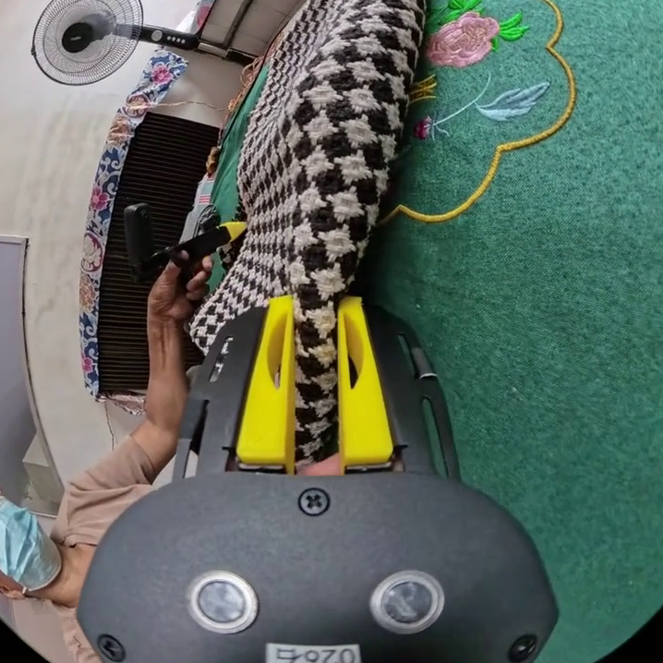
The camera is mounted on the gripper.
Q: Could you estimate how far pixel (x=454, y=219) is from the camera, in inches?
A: about 6.3 inches
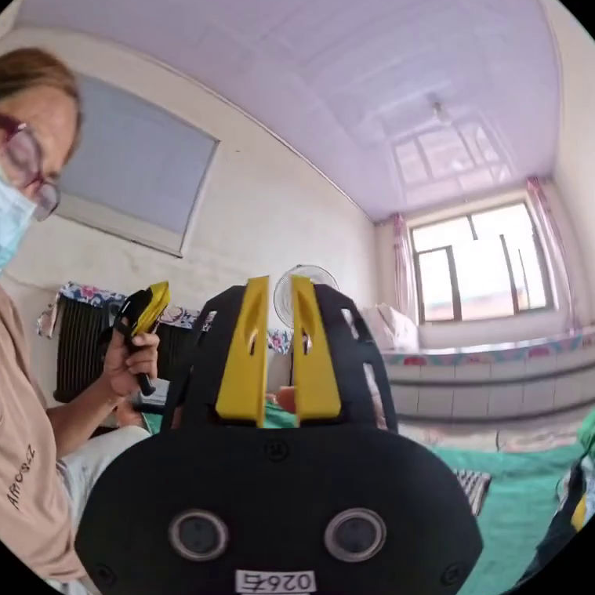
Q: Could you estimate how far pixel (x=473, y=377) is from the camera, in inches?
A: about 50.2 inches
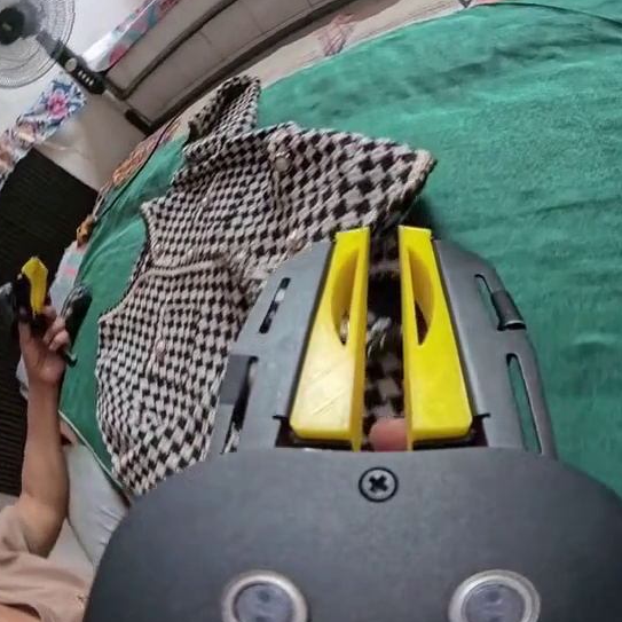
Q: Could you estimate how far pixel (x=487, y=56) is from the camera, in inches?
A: about 12.9 inches
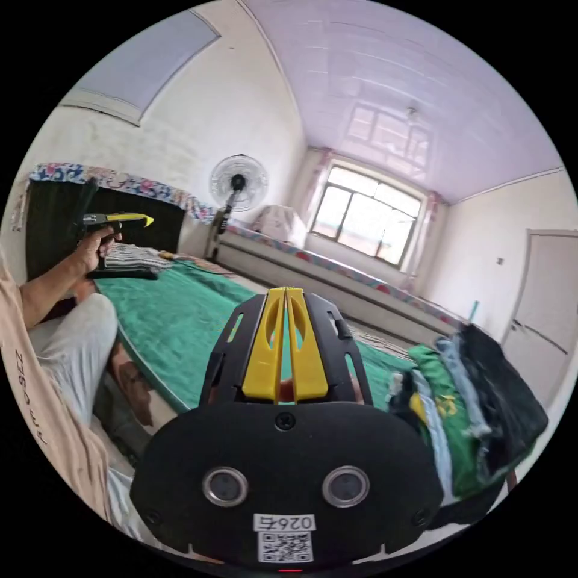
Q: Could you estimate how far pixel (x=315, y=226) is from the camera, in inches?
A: about 164.9 inches
